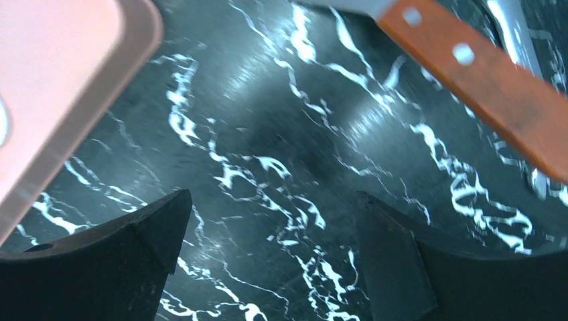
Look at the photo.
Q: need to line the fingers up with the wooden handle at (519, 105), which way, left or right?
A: right
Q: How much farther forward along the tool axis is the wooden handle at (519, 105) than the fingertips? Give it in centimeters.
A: 1.0 centimeters
